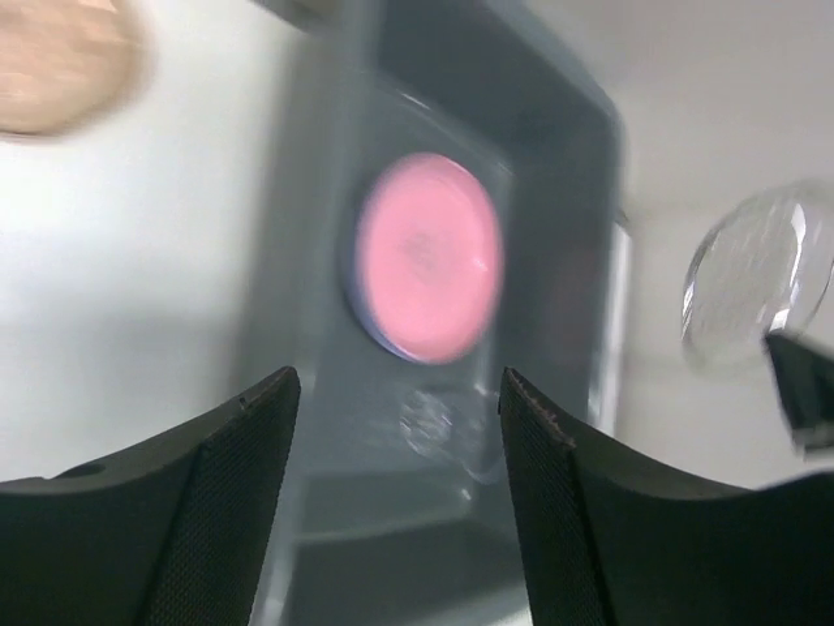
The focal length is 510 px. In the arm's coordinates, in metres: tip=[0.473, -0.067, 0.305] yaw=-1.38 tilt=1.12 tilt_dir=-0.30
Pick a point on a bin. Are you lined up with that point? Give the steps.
Bin: pixel (326, 261)
Going straight down, the gripper lands at: (123, 351)
Error right in the image ≈ 0.074 m
Error up in the image ≈ 0.056 m
Image right, in the arm's axes = (cos(yaw), sin(yaw)) = (cos(-1.38), sin(-1.38)) = (0.190, -0.982)
Image up, in the arm's axes = (-sin(yaw), cos(yaw)) = (0.982, 0.190)
Move = error right × image right + error up × image up = 0.074 × (0.190, -0.982) + 0.056 × (0.982, 0.190) = (0.069, -0.062) m
New position = tip + move = (0.473, -0.067) + (0.069, -0.062) = (0.542, -0.129) m
Length of the move = √(0.069² + (-0.062)²) = 0.093 m
Lined up (within 0.02 m)? 0.093 ≥ 0.02, so no
